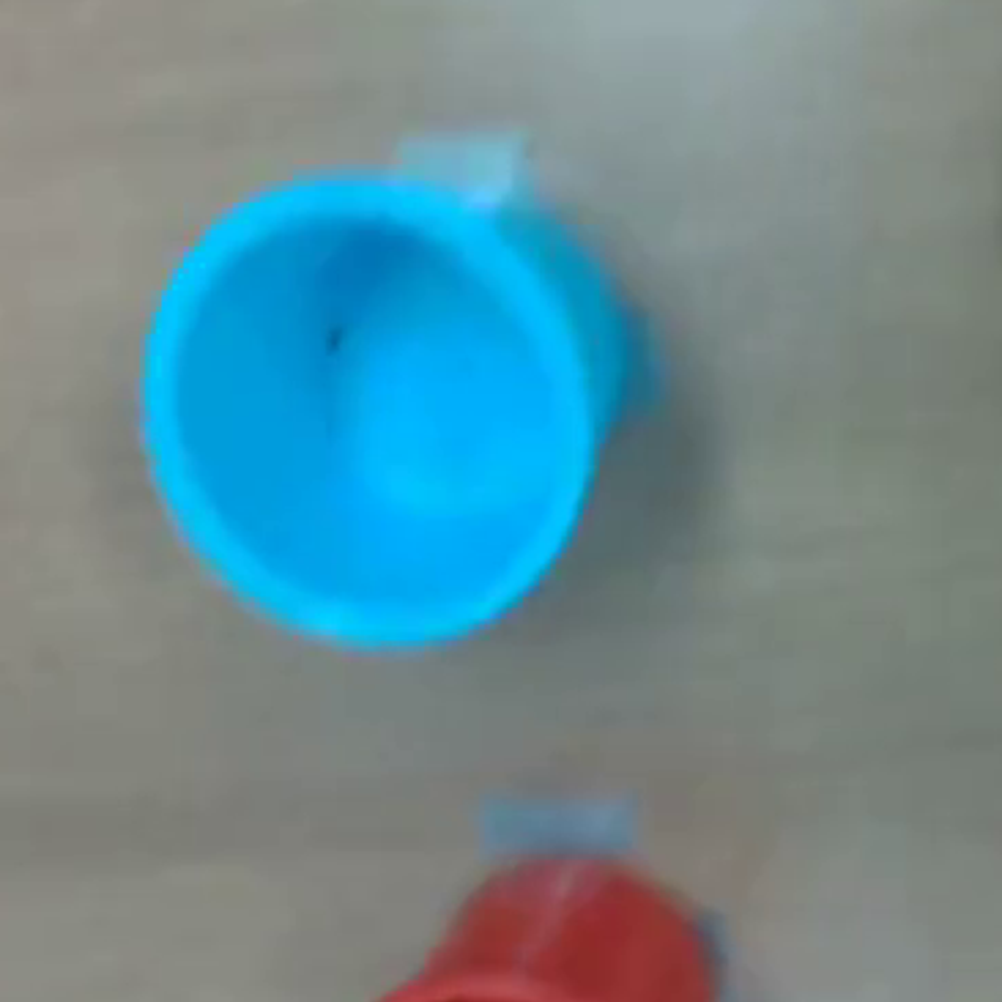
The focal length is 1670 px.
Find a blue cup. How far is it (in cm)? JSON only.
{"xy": [376, 414], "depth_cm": 42.9}
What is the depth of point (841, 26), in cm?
38.6
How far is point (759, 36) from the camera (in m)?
0.390
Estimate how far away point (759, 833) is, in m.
0.457
